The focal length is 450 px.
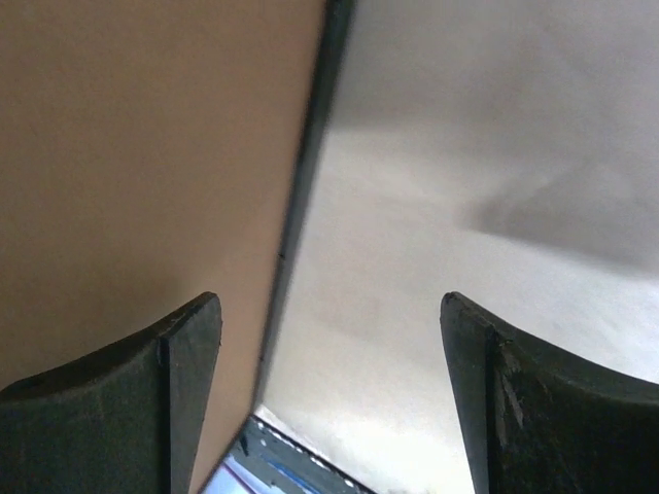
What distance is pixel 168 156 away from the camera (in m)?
0.11

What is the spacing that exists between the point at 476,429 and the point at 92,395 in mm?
89

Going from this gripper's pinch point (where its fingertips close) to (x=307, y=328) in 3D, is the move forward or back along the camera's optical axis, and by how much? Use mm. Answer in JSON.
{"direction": "forward", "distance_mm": 130}

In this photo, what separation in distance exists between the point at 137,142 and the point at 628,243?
0.14 m

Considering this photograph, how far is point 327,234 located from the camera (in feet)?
0.72

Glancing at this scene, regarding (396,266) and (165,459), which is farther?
(396,266)

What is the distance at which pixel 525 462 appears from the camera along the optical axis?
3.28 inches

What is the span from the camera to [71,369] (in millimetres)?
83

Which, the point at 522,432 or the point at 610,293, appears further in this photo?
the point at 610,293

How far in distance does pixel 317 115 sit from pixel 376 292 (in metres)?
0.09

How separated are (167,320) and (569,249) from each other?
124 mm

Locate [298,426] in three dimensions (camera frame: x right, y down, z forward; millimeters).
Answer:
(-27, 152, 376)

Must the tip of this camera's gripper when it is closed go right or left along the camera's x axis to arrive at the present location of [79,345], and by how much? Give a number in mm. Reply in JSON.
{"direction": "left", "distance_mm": 62}

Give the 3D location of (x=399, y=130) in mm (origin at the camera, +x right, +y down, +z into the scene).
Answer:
(25, -42, 162)

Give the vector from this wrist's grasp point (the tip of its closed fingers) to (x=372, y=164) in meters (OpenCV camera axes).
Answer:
(0.017, -0.051, 0.029)

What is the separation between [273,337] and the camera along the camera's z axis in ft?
1.04

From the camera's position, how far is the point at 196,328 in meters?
0.12

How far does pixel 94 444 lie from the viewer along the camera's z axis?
0.229 feet

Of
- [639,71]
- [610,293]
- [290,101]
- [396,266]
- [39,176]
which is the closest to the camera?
[39,176]

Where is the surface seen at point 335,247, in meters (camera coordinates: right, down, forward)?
(0.003, 0.000, 0.220)

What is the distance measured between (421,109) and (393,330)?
114 mm

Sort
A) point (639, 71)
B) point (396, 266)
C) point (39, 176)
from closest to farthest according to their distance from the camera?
point (39, 176)
point (639, 71)
point (396, 266)

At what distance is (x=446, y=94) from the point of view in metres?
0.14

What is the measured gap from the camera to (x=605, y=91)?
115mm

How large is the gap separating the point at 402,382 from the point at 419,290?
7.0cm

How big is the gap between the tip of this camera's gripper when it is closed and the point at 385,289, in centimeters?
6.8
